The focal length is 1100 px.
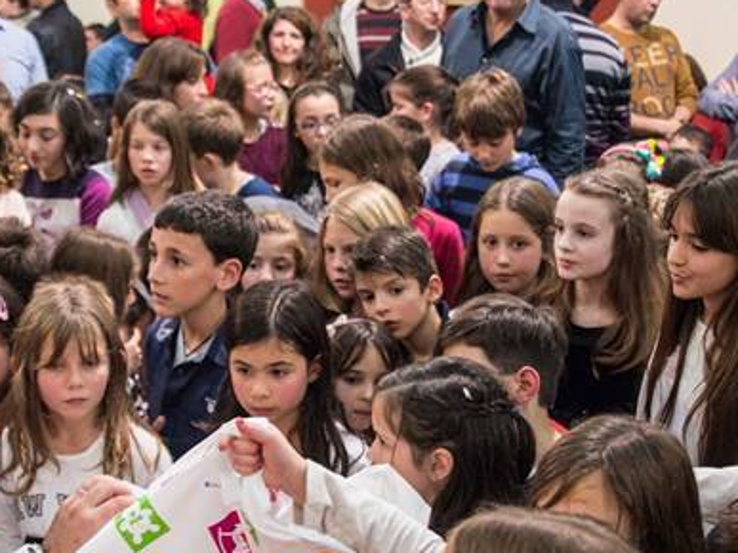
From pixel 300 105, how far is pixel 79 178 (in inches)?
38.1

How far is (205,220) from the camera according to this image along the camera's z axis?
3024mm

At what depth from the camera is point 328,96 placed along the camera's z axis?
4.72m

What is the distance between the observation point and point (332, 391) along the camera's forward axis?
8.75ft

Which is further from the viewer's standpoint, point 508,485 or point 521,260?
point 521,260

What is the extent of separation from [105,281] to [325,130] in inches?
63.1

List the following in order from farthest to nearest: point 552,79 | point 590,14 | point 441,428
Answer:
point 590,14
point 552,79
point 441,428

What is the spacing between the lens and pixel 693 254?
8.51 feet

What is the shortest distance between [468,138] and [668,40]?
317 centimetres

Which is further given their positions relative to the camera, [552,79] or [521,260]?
[552,79]

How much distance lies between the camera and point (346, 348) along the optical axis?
2824 millimetres

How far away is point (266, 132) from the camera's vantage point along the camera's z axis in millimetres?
5155

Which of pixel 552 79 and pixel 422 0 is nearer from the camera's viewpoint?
pixel 552 79

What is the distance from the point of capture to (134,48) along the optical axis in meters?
6.67

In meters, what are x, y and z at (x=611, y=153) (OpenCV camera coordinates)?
(1.04, -0.52, 4.87)

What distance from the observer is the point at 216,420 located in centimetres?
283

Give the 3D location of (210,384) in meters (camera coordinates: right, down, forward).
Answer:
(-0.43, 0.30, 2.96)

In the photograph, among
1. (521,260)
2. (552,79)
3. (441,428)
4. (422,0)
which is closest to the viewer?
(441,428)

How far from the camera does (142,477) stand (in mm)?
2595

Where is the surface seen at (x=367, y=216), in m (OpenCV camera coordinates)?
(-0.01, -0.17, 3.32)

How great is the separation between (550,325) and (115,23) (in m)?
6.43

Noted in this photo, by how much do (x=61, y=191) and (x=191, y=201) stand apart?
153 centimetres

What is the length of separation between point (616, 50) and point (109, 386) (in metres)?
3.68
